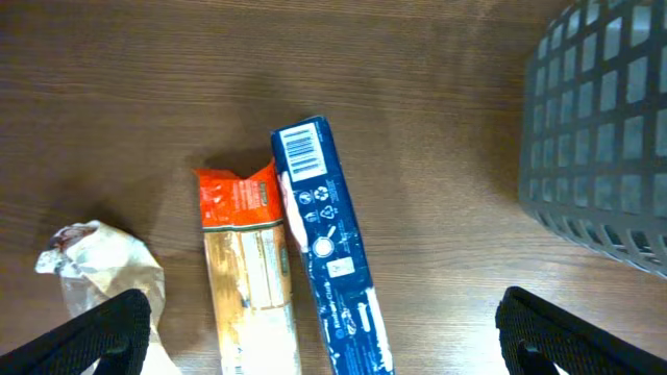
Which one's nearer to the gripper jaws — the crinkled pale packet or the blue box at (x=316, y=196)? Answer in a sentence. That would be the blue box.
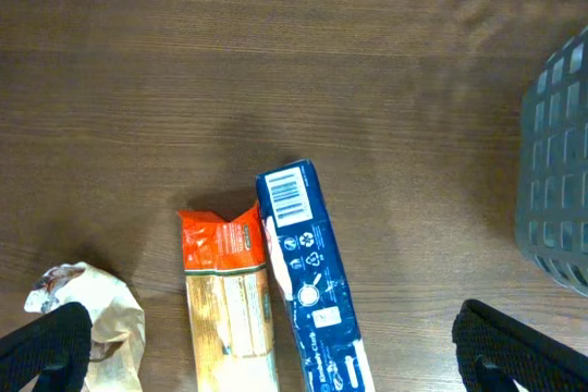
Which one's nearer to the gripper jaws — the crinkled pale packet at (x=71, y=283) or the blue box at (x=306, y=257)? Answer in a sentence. That would be the blue box.
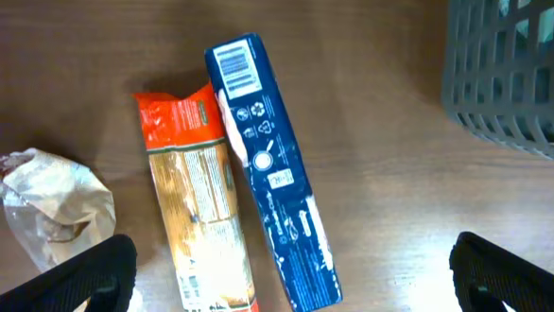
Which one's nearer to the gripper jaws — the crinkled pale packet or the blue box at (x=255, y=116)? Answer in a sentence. That would be the blue box.
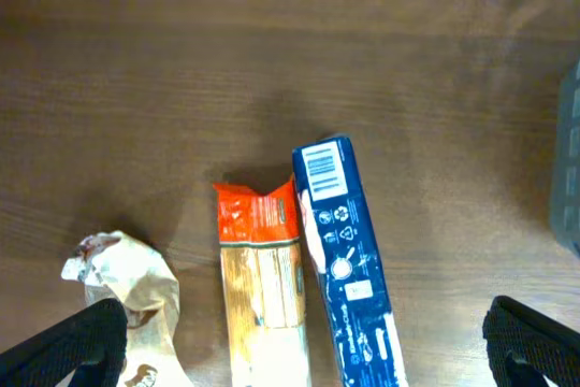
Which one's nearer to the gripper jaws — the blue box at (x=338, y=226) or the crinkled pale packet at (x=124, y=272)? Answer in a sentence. That would be the blue box.
